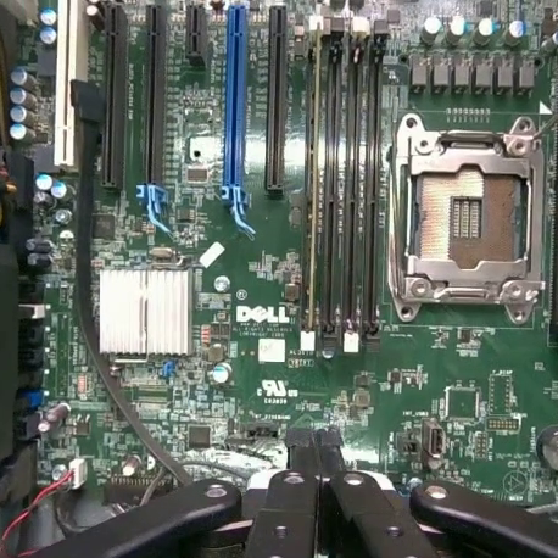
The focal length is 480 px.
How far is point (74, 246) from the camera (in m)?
0.245
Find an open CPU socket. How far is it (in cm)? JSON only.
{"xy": [466, 221], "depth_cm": 23.9}
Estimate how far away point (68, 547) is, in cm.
8.0
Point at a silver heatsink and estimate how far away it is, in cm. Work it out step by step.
Position in the image: (144, 310)
Edge pixels: (99, 310), (191, 312)
Apparent span = sqrt((191 - 99)^2 + (312 - 310)^2) = 92 px
Real span ≈ 4.6 cm
Distance = focal length * real span / apparent span = 480 * 4.6 / 92 = 24.0 cm
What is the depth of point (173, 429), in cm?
24.5
